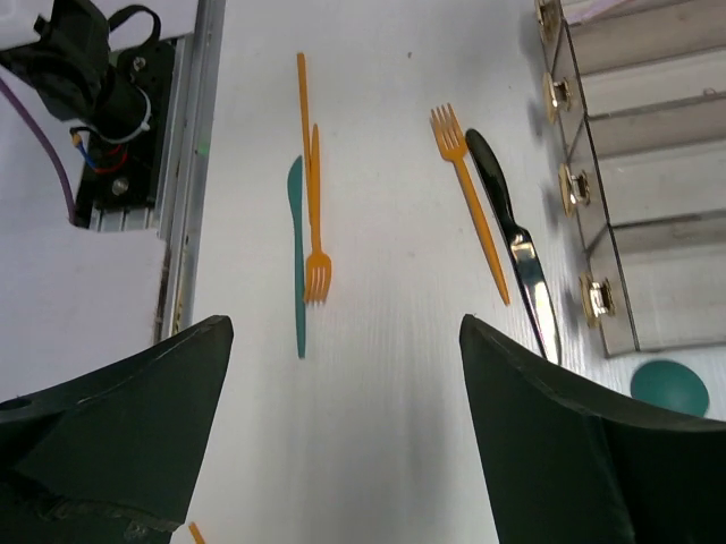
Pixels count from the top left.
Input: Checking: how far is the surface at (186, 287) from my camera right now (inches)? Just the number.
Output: 16.5
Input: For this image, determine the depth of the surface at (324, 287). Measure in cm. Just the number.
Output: 38.1
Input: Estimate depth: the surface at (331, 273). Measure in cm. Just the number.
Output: 38.3
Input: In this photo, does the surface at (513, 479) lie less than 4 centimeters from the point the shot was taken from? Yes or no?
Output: no
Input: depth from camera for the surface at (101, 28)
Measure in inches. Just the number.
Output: 15.0
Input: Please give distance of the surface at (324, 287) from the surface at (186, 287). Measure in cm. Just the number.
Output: 14.0
